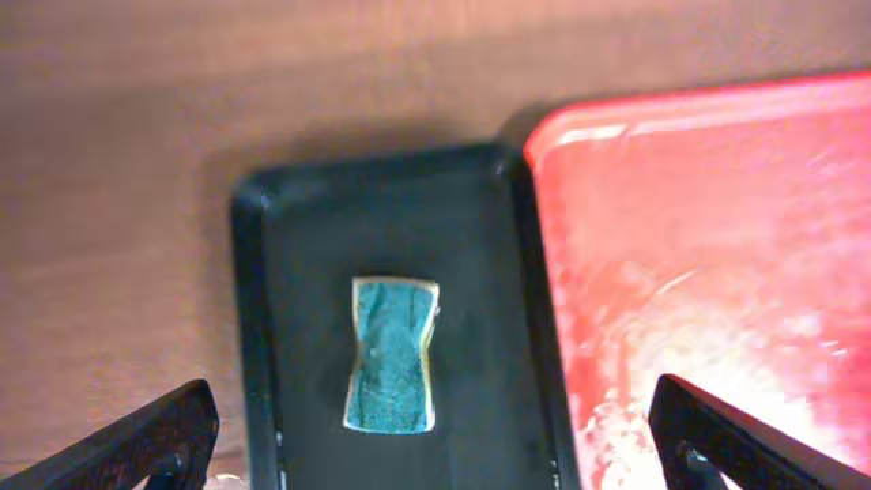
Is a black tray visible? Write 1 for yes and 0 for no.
1

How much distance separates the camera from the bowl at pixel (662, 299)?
I don't see any bowl in this image.

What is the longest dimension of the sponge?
3.7 inches

